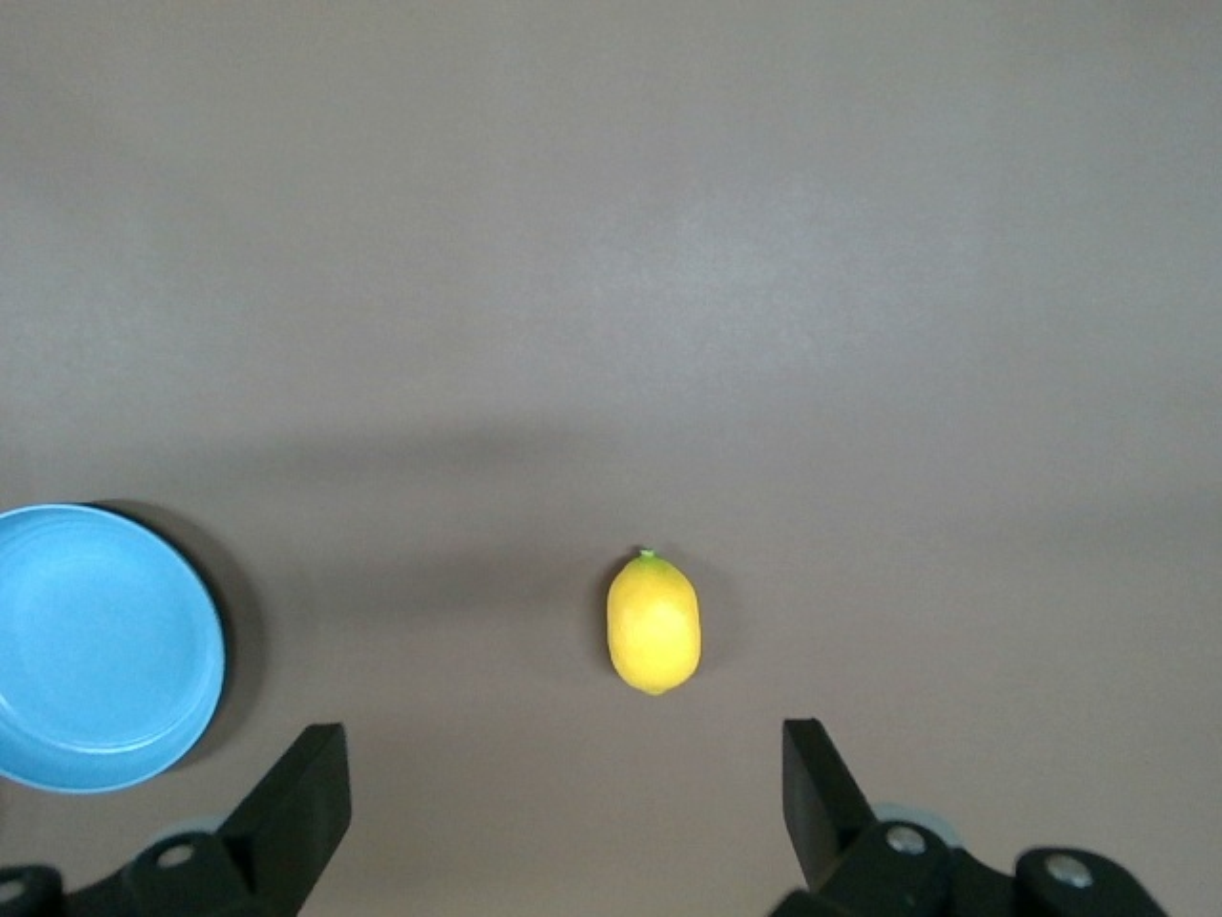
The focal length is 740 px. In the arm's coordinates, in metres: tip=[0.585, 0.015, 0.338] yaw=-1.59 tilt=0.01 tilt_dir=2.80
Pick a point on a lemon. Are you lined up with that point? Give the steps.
Lemon: pixel (652, 597)
Going straight down, the gripper lands at: (595, 488)
Error right in the picture ≈ 0.035 m
Error up in the picture ≈ -0.059 m
Picture right, in the arm's axes = (cos(yaw), sin(yaw)) = (cos(-1.59), sin(-1.59)) = (-0.019, -1.000)
Picture up, in the arm's axes = (-sin(yaw), cos(yaw)) = (1.000, -0.019)
Move = error right * picture right + error up * picture up = 0.035 * (-0.019, -1.000) + (-0.059) * (1.000, -0.019) = (-0.060, -0.034) m
Target = tip + move = (0.585, 0.015) + (-0.060, -0.034) = (0.525, -0.019) m
Distance to move = sqrt((-0.060)^2 + (-0.034)^2) = 0.069 m
Lined up (within 0.02 m)? 0.069 >= 0.02, so no
